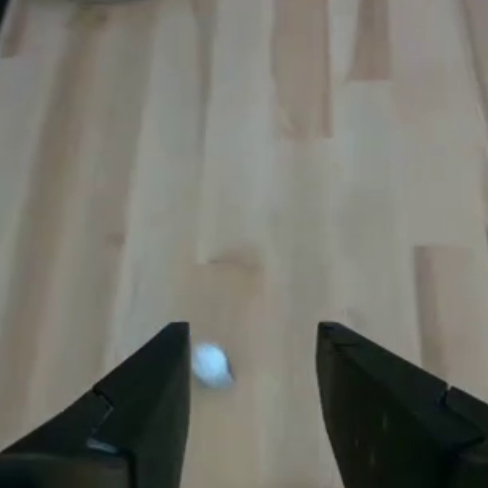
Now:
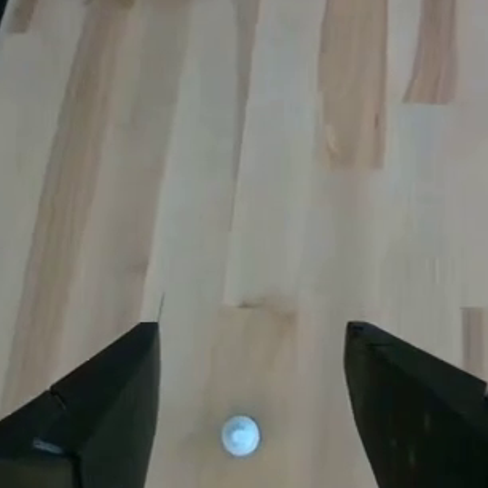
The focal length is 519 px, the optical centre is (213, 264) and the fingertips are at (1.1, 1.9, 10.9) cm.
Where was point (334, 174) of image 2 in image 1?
[289, 146]
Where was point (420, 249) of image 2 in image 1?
[369, 202]
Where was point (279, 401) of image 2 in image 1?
[250, 344]
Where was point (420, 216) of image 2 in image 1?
[367, 174]
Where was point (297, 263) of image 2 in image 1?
[260, 223]
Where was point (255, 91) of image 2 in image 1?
[216, 87]
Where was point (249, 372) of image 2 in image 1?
[221, 319]
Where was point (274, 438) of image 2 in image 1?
[246, 376]
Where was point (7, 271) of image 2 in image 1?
out of view
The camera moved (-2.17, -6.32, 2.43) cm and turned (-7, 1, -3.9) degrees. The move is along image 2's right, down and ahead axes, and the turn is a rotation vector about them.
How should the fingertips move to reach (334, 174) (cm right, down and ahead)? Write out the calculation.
In image 1: (289, 146)
Lens distortion: small
Corrected for the turn = (289, 146) rotated by (7, -1, 3.9) degrees = (293, 83)
Disparity in y = 83 − 174 = -91 px
Pixels from centre = 83 − 264 = -181 px
Depth = (focal length × move down − pixels from centre × move ahead) ÷ disparity = (519 × (-6.32) − (-181) × 2.43) ÷ (-91) = (-3280.08 − (-439.83)) ÷ (-91) = -2840.25 ÷ (-91) = 31.2 cm
Right of the camera = (x − centre x) × depth ÷ focal length = (334 − 213) × 31.2 ÷ 519 = 7.3 cm
Down from the camera = (y − centre y) × depth ÷ focal length = (174 − 264) × 31.2 ÷ 519 = -5.4 cm
Offset = (right, down, depth) − fingertips = (7.3, -5.4, 31.2) − (1.1, 1.9, 10.9) = (6.2, -7.3, 20.3) cm
Is that point where the fingertips would close? no
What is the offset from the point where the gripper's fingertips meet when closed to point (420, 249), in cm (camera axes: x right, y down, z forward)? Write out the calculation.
In image 1: (369, 202)
Lens distortion: small
Corrected for the turn = (369, 202) rotated by (7, -1, 3.9) degrees = (368, 148)
Disparity in y = 148 − 249 = -101 px
Pixels from centre = 148 − 264 = -116 px
Depth = (focal length × move down − pixels from centre × move ahead) ÷ disparity = (519 × (-6.32) − (-116) × 2.43) ÷ (-101) = (-3280.08 − (-281.88)) ÷ (-101) = -2998.2 ÷ (-101) = 29.7 cm
Right of the camera = (x − centre x) × depth ÷ focal length = (420 − 213) × 29.7 ÷ 519 = 11.8 cm
Down from the camera = (y − centre y) × depth ÷ focal length = (249 − 264) × 29.7 ÷ 519 = -0.9 cm
Offset = (right, down, depth) − fingertips = (11.8, -0.9, 29.7) − (1.1, 1.9, 10.9) = (10.7, -2.8, 18.8) cm
Is that point where the fingertips would close? no
